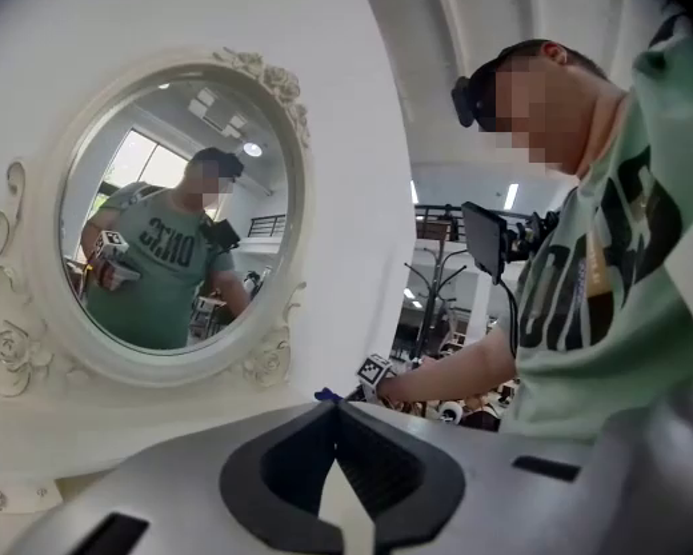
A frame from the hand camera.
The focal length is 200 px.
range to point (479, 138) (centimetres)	410.3
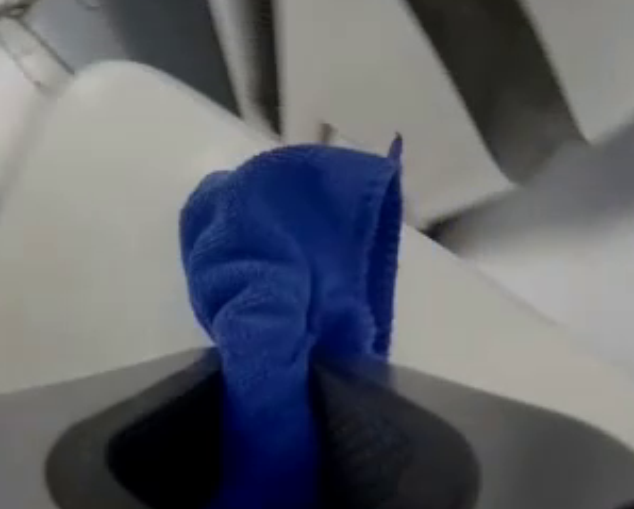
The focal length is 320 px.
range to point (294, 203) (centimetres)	10.6
